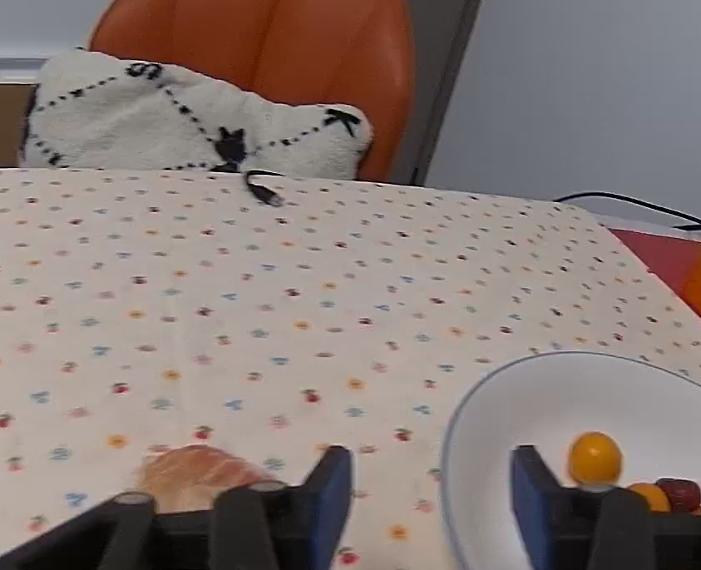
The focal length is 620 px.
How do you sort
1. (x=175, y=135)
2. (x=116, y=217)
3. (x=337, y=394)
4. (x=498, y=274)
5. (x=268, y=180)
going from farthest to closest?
(x=175, y=135) > (x=268, y=180) > (x=498, y=274) > (x=116, y=217) > (x=337, y=394)

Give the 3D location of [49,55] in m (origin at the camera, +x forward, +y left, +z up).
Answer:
(1.410, 0.805, 0.599)

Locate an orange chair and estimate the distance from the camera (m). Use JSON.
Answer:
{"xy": [273, 32], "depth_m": 0.863}

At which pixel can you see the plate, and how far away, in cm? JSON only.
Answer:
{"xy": [606, 399], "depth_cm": 28.5}

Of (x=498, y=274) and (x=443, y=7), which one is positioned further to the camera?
(x=443, y=7)

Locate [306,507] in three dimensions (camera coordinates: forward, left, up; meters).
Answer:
(0.103, 0.008, -0.038)

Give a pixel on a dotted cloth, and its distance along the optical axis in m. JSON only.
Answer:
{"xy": [107, 299], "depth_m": 0.314}

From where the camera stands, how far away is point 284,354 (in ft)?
1.00

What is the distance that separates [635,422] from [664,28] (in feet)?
3.46

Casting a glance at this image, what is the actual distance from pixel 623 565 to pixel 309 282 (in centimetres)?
30.6

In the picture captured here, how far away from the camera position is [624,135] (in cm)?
115.2

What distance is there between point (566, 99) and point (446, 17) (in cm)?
54.8

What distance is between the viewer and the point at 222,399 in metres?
0.27

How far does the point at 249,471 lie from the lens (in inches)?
8.37

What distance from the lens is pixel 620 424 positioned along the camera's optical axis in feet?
0.92

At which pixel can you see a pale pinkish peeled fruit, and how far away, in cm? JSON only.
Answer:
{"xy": [199, 473], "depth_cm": 21.2}

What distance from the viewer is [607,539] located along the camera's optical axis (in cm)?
8.0

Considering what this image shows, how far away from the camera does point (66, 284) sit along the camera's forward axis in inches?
12.48

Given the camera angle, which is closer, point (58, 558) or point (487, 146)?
point (58, 558)

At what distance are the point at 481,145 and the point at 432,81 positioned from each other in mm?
291

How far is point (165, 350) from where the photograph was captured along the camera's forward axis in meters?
0.29
